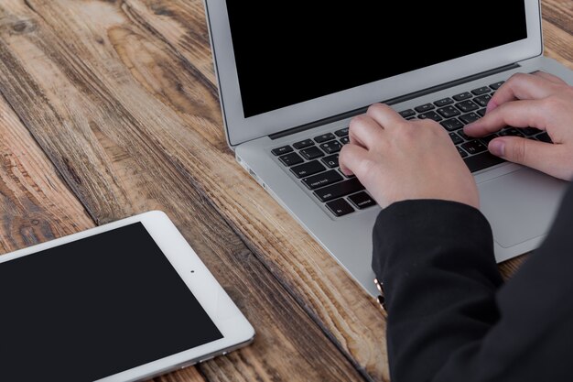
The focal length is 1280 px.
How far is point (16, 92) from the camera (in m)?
1.289
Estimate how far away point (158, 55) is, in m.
1.362
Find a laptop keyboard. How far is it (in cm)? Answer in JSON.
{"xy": [351, 191], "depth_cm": 108.1}
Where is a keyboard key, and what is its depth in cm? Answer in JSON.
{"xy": [339, 190], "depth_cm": 108.3}
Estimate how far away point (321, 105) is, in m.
1.164
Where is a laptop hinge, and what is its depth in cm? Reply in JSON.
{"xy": [394, 100], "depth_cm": 120.2}
